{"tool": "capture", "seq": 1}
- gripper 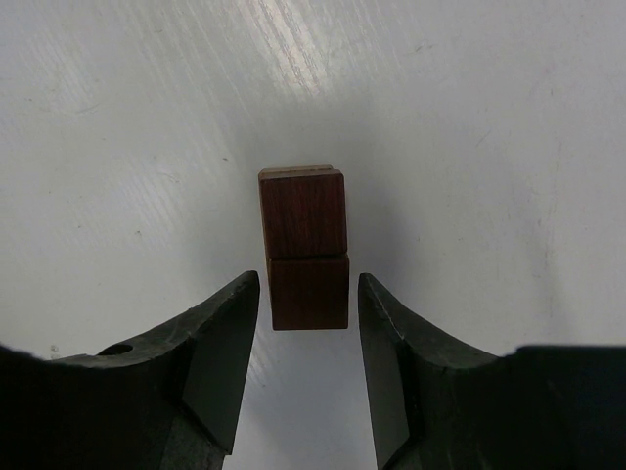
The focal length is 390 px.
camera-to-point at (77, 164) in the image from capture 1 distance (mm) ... 157
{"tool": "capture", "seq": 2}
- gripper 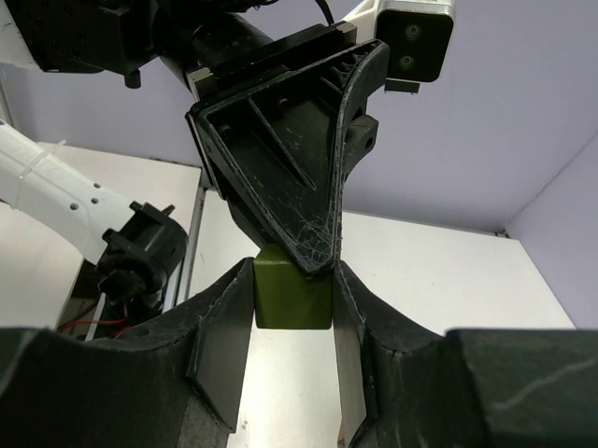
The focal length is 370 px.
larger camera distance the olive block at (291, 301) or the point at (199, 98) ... point at (199, 98)
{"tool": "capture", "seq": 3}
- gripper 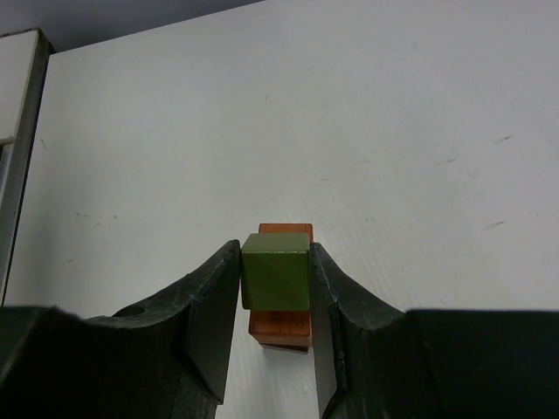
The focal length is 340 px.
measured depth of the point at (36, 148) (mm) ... 347
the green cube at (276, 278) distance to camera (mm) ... 145
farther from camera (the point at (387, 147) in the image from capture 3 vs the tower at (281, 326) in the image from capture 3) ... point at (387, 147) in the image from capture 3
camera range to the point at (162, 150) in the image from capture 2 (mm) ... 670
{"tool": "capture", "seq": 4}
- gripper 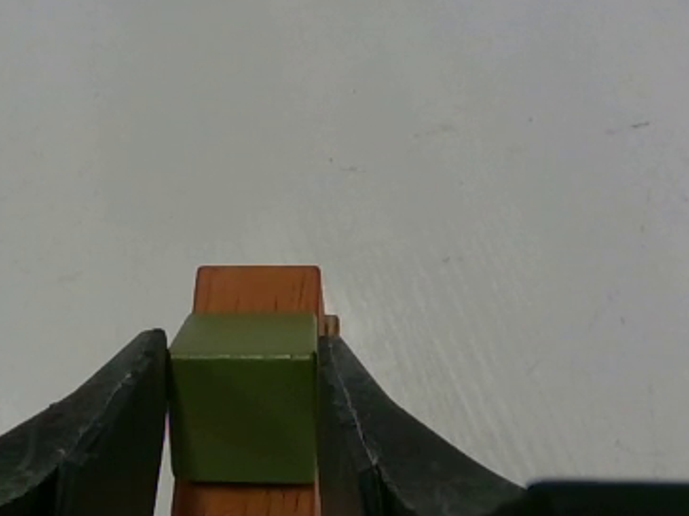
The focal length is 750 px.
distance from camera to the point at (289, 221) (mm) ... 269
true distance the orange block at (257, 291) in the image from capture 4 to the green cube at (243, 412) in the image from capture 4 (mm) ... 35
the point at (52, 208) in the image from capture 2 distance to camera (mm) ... 353
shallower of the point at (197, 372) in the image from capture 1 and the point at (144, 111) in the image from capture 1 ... point at (197, 372) in the image from capture 1
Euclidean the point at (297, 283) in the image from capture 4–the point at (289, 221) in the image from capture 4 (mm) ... 98
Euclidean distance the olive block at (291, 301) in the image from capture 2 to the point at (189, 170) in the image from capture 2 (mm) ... 598
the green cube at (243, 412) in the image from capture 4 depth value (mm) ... 145
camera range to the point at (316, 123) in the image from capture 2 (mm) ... 169
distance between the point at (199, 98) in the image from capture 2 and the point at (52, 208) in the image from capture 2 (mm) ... 278
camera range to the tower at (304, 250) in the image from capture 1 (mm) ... 141
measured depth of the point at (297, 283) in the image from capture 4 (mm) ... 174
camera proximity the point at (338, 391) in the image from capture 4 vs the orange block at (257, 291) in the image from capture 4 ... point at (338, 391) in the image from capture 4
